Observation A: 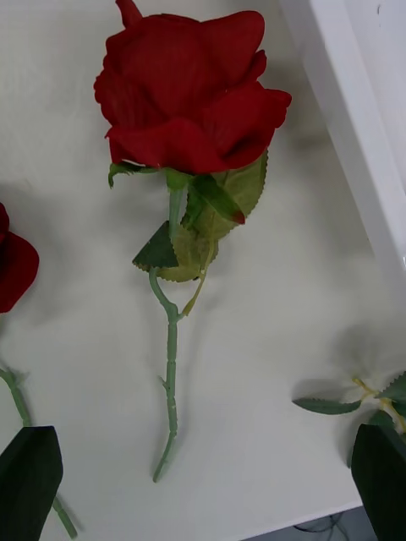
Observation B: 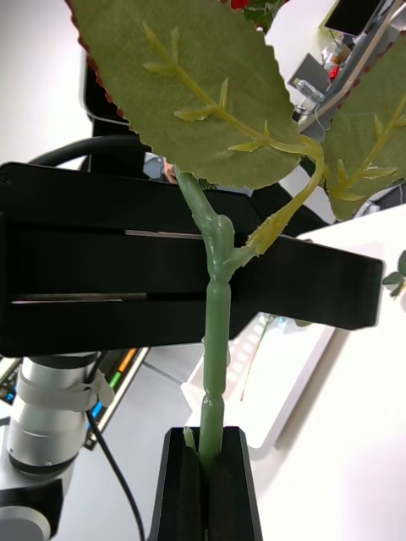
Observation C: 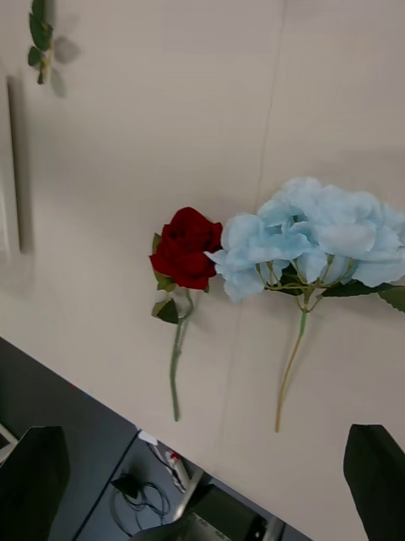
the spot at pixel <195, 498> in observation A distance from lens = 27.6 centimetres.
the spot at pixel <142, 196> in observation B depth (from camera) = 11.3 centimetres.
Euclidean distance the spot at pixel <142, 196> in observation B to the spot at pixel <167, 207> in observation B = 0.9 centimetres.
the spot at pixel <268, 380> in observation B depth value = 66.2 centimetres.
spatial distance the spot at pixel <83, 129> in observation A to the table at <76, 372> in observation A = 16.2 centimetres.
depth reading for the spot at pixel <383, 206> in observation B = 210.4 centimetres.
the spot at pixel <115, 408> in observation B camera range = 178.3 centimetres.
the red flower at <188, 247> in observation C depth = 33.5 centimetres.
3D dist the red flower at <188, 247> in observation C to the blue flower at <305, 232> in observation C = 12.2 centimetres.
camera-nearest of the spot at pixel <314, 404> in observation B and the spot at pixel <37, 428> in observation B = The spot at pixel <37, 428> in observation B.
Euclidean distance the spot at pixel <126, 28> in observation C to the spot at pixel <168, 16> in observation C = 6.5 centimetres.
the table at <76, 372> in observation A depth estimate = 23.7 centimetres.
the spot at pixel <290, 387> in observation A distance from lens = 23.5 centimetres.
